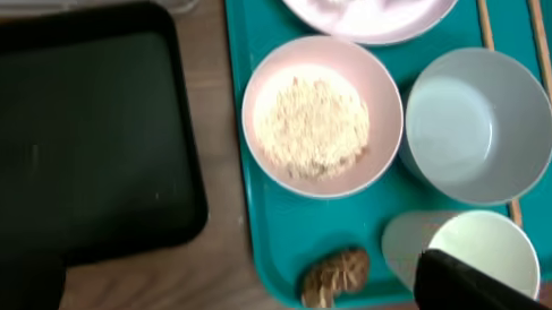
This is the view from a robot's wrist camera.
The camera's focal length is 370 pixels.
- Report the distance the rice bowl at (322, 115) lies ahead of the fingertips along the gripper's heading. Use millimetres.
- About 206 millimetres.
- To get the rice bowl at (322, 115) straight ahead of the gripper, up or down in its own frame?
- Down.
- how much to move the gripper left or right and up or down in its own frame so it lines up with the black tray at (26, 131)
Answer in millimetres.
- Left: 174 millimetres and down: 58 millimetres.
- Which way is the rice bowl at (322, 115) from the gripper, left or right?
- Right.
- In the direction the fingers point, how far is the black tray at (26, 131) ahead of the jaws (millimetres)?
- About 196 millimetres.
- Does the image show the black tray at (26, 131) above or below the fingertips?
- Above.
